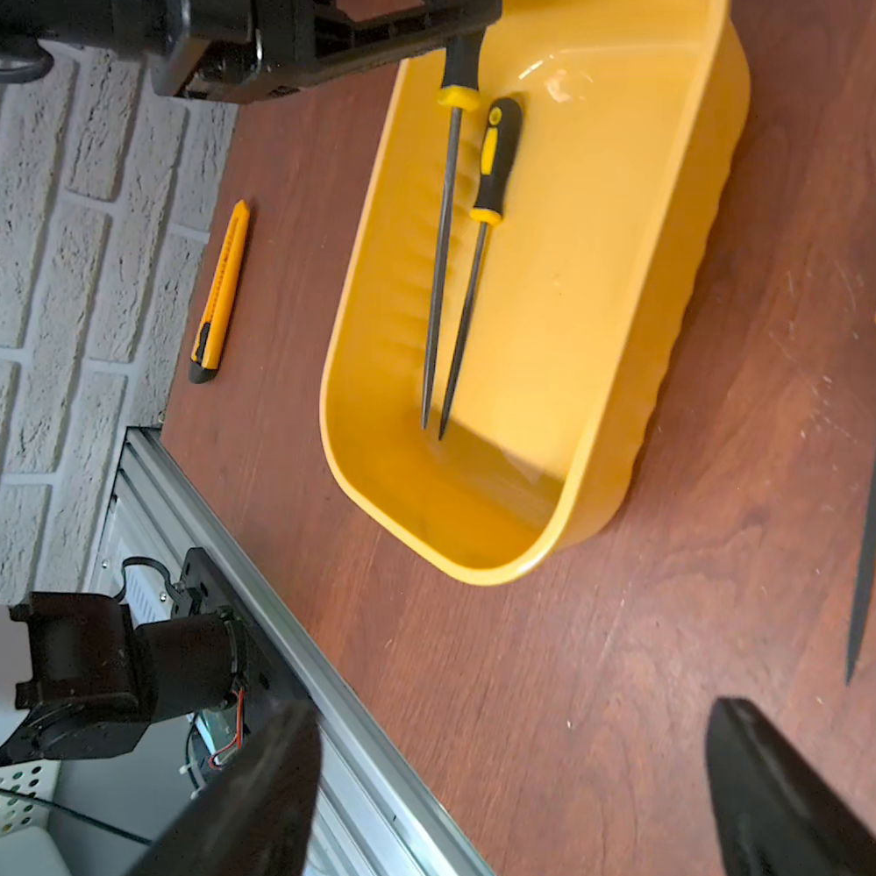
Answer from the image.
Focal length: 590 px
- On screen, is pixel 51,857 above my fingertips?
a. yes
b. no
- b. no
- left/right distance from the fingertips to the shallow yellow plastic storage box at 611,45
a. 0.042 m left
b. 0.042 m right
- b. 0.042 m right
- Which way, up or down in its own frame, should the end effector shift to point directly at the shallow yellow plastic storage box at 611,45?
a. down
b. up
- b. up
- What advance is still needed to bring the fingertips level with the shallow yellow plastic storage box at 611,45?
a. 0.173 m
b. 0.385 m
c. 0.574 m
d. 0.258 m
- d. 0.258 m
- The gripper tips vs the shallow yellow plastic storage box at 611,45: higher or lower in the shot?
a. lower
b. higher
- a. lower
